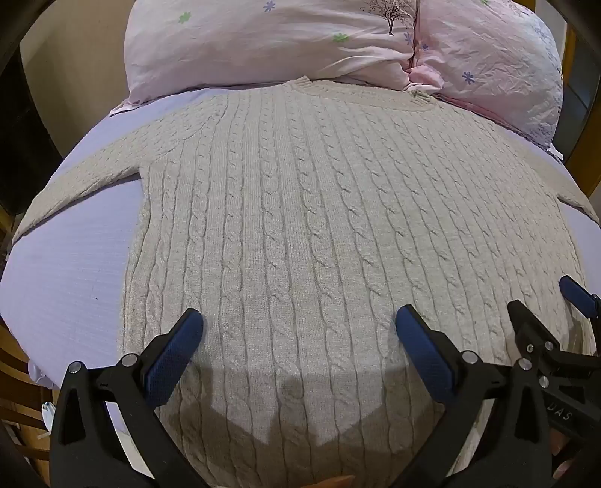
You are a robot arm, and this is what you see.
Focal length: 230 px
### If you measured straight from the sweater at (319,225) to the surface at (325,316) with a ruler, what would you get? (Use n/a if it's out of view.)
Roughly 2.2 inches

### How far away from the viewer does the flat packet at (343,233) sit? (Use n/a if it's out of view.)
n/a

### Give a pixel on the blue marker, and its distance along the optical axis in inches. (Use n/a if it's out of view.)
n/a

